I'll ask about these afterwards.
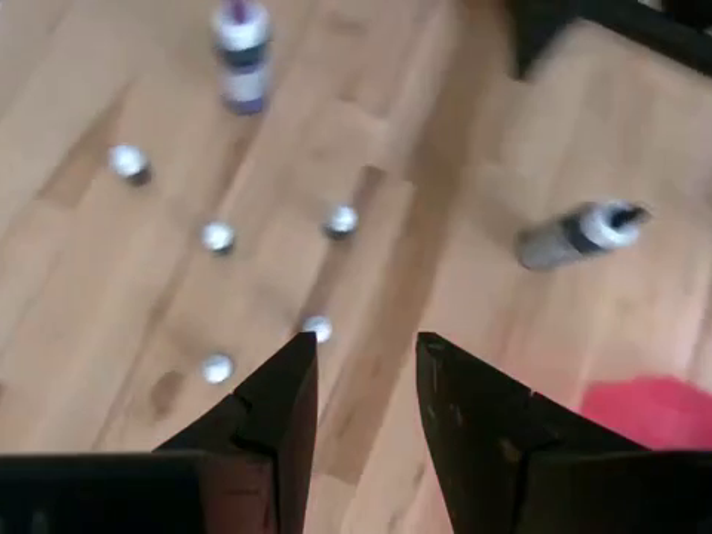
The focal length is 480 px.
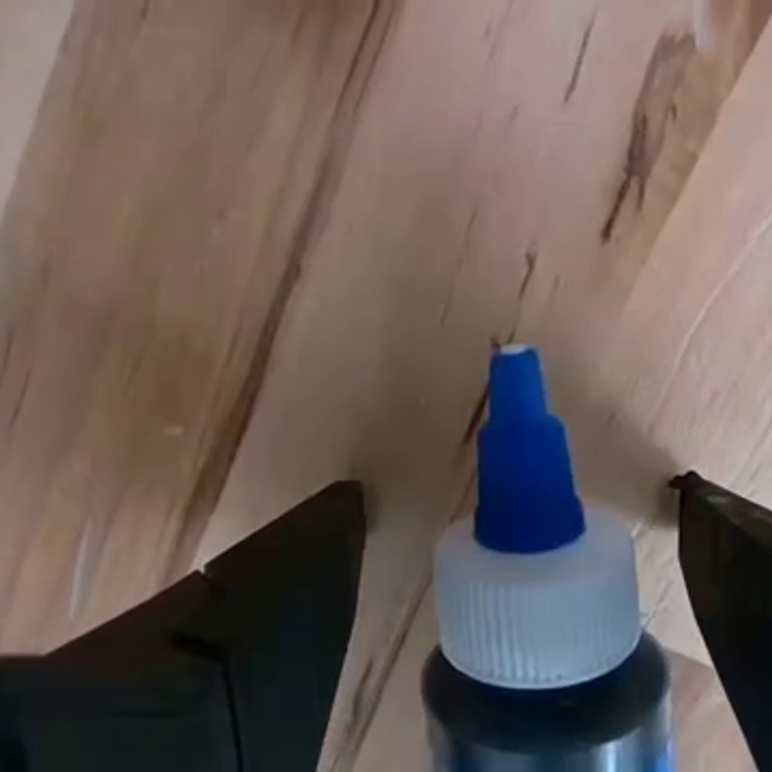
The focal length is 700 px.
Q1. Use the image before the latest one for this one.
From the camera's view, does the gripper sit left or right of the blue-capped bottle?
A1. right

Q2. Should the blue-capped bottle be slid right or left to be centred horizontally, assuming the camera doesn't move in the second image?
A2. left

